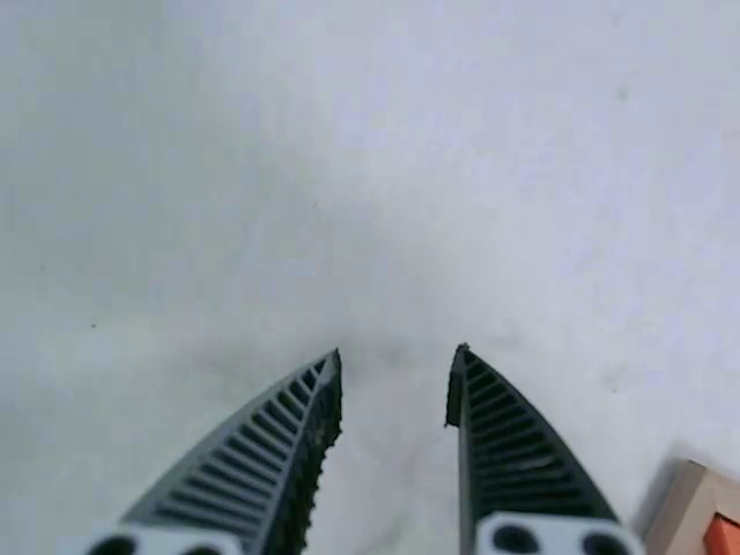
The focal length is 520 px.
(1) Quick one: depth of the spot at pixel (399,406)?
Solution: 146 mm.
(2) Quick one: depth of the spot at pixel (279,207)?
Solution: 142 mm.
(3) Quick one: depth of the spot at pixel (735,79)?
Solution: 162 mm.
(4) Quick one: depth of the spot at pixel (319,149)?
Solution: 143 mm.
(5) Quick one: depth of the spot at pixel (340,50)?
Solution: 144 mm.
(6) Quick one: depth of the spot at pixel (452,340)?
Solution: 148 mm.
